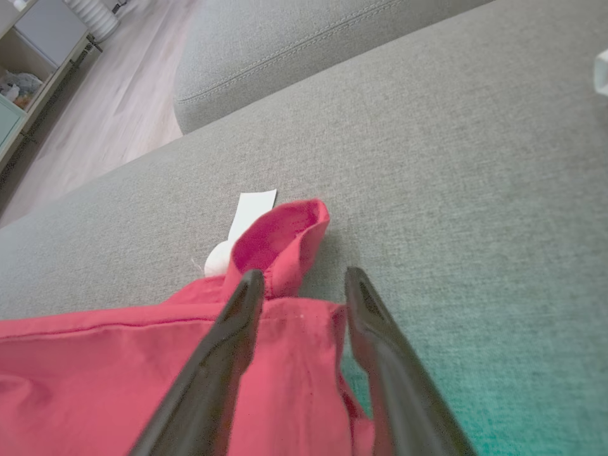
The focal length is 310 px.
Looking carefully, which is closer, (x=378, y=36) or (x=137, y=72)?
(x=378, y=36)

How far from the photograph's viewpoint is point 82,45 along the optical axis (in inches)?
92.17

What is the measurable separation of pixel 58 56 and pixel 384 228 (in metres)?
2.856

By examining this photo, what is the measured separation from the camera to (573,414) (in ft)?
0.275

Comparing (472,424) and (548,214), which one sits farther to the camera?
(548,214)

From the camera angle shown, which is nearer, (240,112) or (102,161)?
(240,112)

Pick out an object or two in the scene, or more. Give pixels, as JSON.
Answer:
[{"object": "garment", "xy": [53, 380]}]

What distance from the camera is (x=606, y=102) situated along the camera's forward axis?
13.0cm

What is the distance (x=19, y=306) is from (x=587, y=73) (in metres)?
0.416

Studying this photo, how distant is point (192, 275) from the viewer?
176 mm

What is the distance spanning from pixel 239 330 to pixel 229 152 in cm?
17.9

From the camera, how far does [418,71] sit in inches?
7.73

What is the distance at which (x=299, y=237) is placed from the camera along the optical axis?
0.126m

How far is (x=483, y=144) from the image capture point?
14.4 centimetres

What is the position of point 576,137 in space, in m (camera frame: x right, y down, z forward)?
(0.111, -0.037, 0.127)

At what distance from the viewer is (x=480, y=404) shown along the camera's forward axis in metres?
0.093

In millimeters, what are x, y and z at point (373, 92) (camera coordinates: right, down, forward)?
(44, -85, 204)

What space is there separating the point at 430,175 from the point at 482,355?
81 mm
